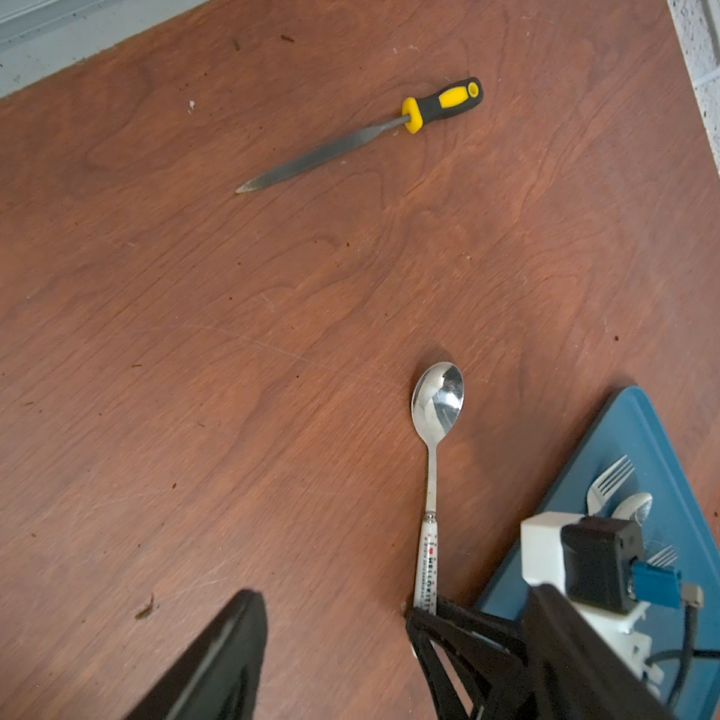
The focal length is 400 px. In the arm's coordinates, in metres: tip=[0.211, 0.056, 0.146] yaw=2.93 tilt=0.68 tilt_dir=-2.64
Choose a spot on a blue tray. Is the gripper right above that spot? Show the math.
Blue tray: pixel (626, 431)
Where the gripper would land: (262, 457)
Gap right in the picture: about 0.327 m
Gap up in the picture: about -0.020 m (as if seen from straight overhead; perspective puts the point's pixel above the landing spot)
Picture right, in the arm's axes = (cos(yaw), sin(yaw)) = (cos(2.93), sin(2.93)) = (-0.978, 0.210)
Picture up, in the arm's axes = (-sin(yaw), cos(yaw)) = (-0.210, -0.978)
Move = gap right * picture right + gap up * picture up = 0.327 * (-0.978, 0.210) + (-0.020) * (-0.210, -0.978) = (-0.316, 0.088) m
Target = tip + move = (0.211, 0.056) + (-0.316, 0.088) = (-0.105, 0.144) m
Length of the move = sqrt((-0.316)^2 + 0.088^2) = 0.328 m
Lined up (within 0.02 m)? 0.328 >= 0.02, so no
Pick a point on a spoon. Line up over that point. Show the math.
Spoon: pixel (437, 396)
Where the gripper would land: (262, 457)
Gap right in the picture: about 0.104 m
Gap up in the picture: about 0.025 m
Picture right, in the arm's axes = (cos(yaw), sin(yaw)) = (cos(2.93), sin(2.93)) = (-0.978, 0.210)
Picture up, in the arm's axes = (-sin(yaw), cos(yaw)) = (-0.210, -0.978)
Move = gap right * picture right + gap up * picture up = 0.104 * (-0.978, 0.210) + 0.025 * (-0.210, -0.978) = (-0.107, -0.003) m
Target = tip + move = (0.211, 0.056) + (-0.107, -0.003) = (0.104, 0.053) m
Length of the move = sqrt((-0.107)^2 + (-0.003)^2) = 0.107 m
Lined up before the move (within 0.02 m)? 0.107 >= 0.02, so no
